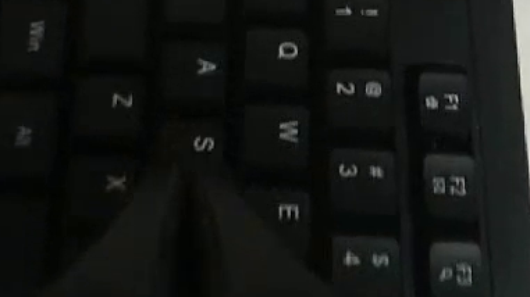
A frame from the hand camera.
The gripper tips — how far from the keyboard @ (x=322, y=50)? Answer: 2.4 in.
